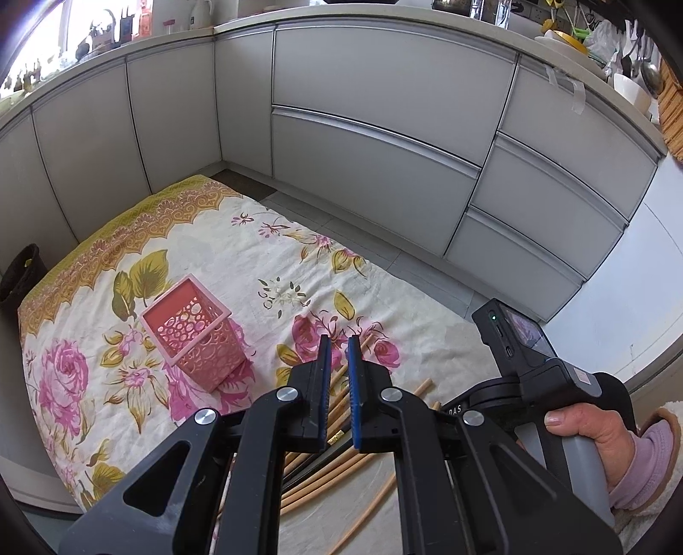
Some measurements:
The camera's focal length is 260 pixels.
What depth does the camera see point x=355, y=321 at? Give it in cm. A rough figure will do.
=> 35
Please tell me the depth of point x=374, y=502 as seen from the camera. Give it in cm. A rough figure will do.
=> 20
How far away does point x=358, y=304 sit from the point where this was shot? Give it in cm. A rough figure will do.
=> 36
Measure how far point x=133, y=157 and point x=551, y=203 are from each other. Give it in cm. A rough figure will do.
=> 139
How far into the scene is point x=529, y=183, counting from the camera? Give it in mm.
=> 486
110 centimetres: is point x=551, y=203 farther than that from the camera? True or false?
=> False.
